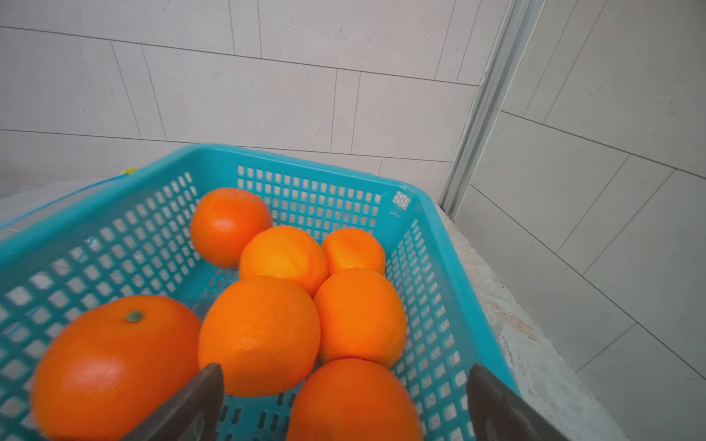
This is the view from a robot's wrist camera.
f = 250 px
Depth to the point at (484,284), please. 28.5cm
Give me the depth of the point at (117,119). 40.5cm
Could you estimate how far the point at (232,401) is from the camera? 18.1cm
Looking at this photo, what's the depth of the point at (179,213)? 24.8cm
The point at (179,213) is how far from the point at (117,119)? 30.3cm
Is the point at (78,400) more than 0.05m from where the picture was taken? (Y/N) Y
